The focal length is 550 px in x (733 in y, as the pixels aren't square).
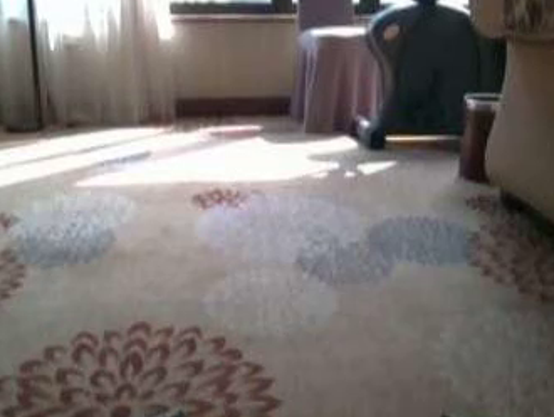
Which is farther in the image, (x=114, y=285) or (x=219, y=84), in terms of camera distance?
(x=219, y=84)

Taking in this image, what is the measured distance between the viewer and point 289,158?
2620 millimetres

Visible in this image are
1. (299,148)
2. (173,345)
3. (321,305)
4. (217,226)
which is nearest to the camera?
(173,345)

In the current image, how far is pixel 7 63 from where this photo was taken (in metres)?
3.26

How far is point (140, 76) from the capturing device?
3.37 metres

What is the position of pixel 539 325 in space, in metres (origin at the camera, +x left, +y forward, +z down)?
(-0.615, 1.252, 0.205)

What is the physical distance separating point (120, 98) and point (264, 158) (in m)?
1.20

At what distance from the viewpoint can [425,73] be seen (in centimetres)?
288.0

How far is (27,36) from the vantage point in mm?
3269

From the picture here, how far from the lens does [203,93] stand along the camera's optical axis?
3.56 m

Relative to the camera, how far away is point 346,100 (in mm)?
3149

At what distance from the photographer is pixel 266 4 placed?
3.67 metres

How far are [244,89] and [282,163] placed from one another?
117.5 centimetres

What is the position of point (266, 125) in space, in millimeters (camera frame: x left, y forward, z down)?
(66, 3361, -380)

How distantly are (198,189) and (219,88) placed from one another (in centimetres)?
149.7

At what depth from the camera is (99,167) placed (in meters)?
2.44

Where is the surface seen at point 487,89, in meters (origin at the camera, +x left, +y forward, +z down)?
(-1.119, 2.895, -0.471)

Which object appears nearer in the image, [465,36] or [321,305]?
[321,305]

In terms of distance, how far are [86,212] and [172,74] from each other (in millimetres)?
1636

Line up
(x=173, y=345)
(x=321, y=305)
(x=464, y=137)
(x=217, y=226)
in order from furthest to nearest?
(x=464, y=137) > (x=217, y=226) > (x=321, y=305) > (x=173, y=345)

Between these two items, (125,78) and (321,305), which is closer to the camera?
(321,305)

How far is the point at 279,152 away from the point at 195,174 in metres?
0.51

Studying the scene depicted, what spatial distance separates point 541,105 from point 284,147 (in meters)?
1.34
